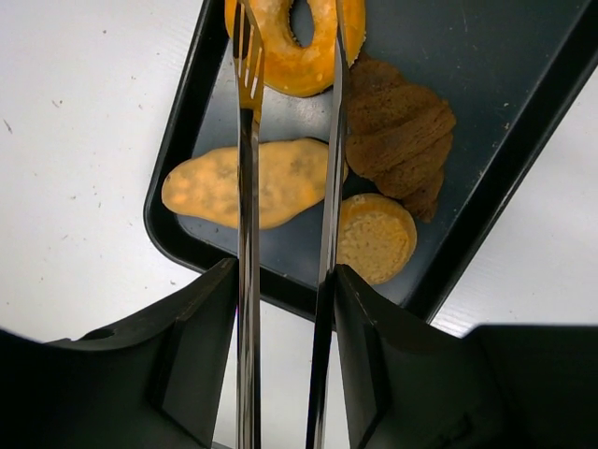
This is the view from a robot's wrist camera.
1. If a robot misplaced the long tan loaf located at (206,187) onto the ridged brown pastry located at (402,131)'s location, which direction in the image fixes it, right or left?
left
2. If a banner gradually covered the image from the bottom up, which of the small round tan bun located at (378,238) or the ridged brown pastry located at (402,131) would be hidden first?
the small round tan bun
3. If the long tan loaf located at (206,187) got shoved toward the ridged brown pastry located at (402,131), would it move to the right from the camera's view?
yes
